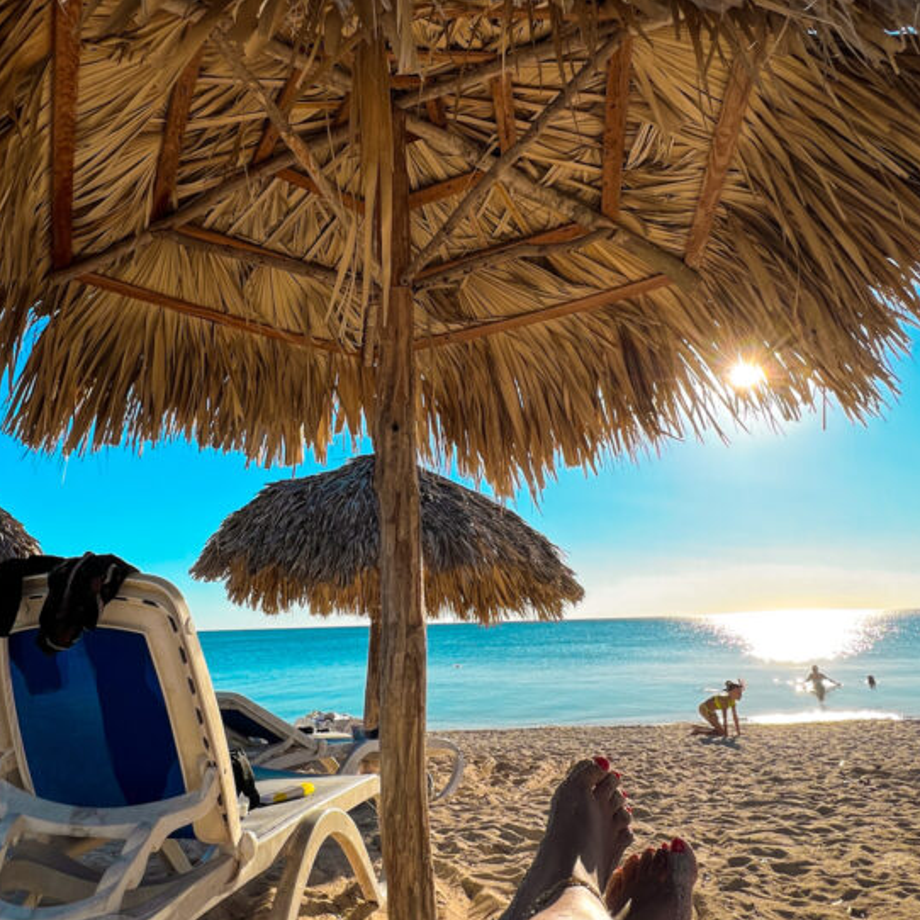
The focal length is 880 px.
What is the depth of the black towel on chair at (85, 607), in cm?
218.9
